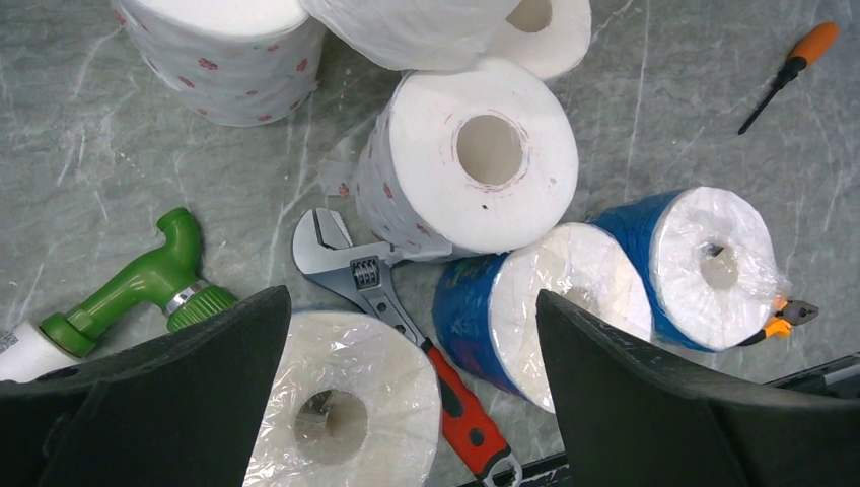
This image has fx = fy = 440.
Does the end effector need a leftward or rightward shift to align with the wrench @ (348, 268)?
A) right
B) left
B
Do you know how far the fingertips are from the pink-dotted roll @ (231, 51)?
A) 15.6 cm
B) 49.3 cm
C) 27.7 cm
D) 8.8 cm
A
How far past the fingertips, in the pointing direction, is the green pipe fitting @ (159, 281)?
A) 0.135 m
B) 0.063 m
B
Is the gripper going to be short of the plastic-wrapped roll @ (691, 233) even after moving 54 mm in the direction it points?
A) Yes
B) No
A
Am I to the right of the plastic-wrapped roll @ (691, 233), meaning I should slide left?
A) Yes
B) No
B
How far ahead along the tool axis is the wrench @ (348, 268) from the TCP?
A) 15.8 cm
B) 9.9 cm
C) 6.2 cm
B
